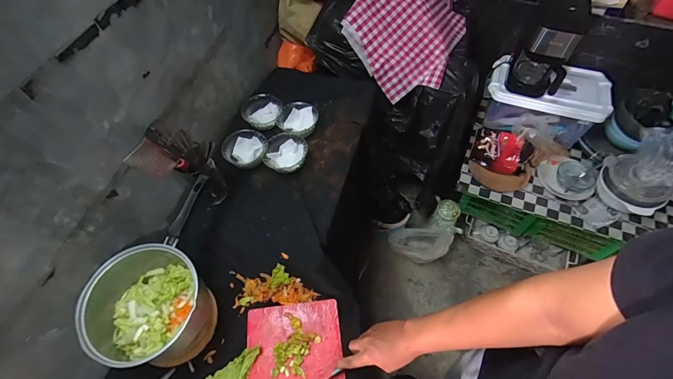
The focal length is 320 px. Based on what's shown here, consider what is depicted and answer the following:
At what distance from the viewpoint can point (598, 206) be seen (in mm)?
1108

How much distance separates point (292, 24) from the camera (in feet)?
3.29

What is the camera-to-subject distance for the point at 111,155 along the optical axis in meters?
0.54

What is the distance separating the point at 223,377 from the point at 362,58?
831mm

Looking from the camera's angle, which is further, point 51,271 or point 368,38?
point 368,38

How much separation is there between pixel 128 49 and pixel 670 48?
152.6cm

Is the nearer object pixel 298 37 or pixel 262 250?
pixel 262 250

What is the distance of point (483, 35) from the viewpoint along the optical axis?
47.90 inches

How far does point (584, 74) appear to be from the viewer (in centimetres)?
116.9

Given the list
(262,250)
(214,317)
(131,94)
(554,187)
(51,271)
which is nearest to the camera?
(51,271)

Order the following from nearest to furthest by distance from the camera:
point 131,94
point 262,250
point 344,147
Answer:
point 131,94 < point 262,250 < point 344,147

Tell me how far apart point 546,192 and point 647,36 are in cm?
57.8

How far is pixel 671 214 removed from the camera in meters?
1.07

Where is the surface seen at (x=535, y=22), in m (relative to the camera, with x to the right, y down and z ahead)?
(0.694, -0.583, 1.101)

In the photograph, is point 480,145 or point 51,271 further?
point 480,145

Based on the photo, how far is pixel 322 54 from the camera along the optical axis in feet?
3.10

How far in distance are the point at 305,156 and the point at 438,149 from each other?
20.62 inches

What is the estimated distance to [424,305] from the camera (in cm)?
136.9

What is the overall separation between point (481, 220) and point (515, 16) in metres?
0.82

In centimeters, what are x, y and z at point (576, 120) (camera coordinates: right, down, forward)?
(84.5, -24.3, 111.3)

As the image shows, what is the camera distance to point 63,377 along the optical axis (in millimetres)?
546

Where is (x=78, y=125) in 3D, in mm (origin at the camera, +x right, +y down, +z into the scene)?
(-390, -97, 477)

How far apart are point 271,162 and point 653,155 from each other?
44.90 inches
